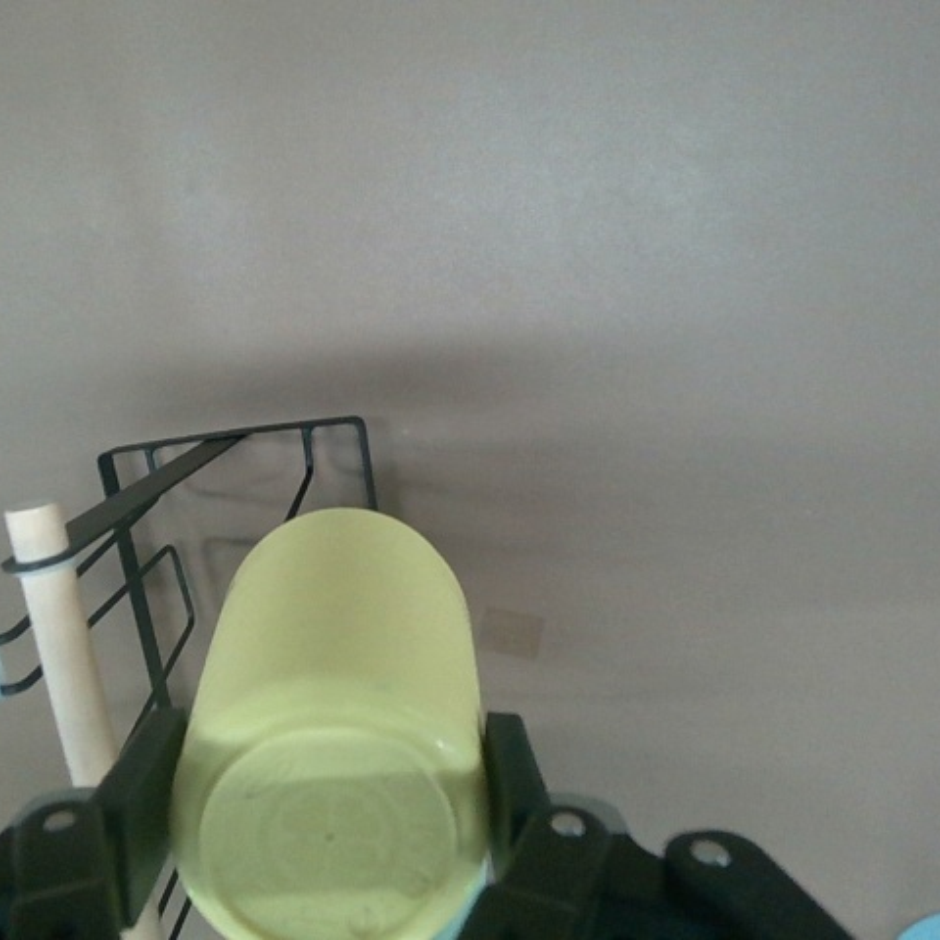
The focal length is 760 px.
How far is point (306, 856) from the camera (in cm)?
12.1
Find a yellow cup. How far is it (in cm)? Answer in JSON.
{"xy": [331, 784], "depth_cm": 11.9}
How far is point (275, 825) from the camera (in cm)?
12.0
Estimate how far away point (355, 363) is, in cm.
35.3
